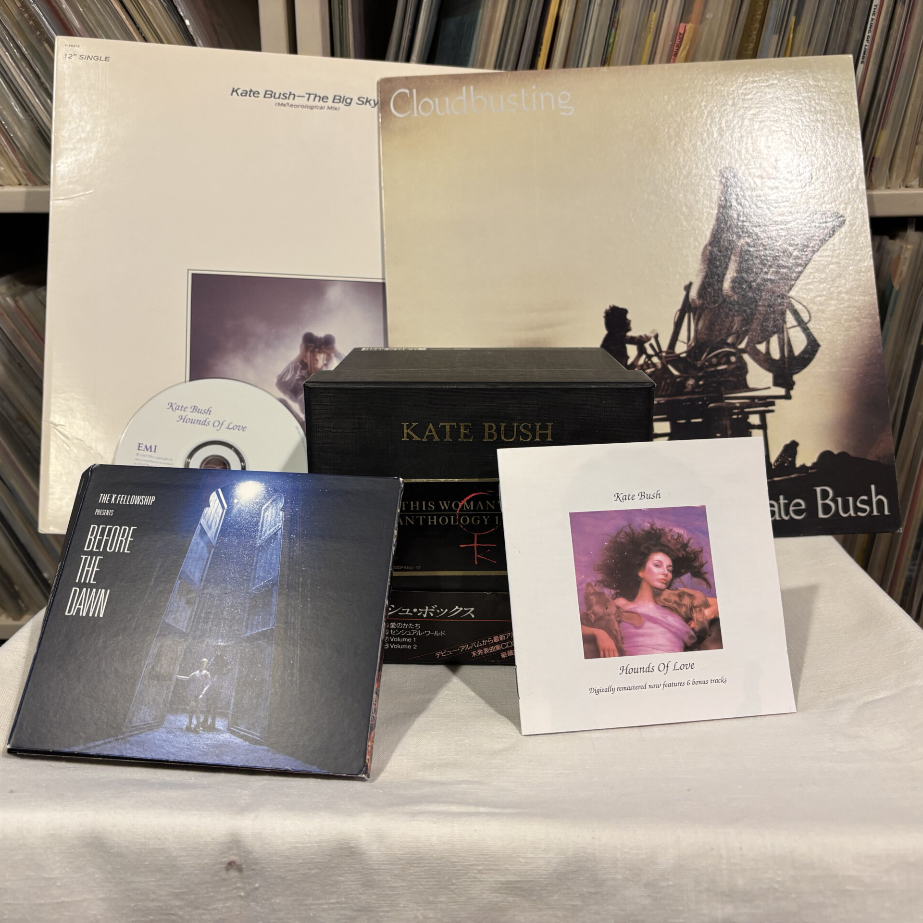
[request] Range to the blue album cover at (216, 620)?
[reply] 46.7 cm
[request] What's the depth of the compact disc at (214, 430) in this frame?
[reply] 60.6 cm
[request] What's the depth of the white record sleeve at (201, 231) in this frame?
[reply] 62.4 cm
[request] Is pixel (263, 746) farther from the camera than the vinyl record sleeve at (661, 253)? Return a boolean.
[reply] False
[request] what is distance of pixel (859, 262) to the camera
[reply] 60.6 cm
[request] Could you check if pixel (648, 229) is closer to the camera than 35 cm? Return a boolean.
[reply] False
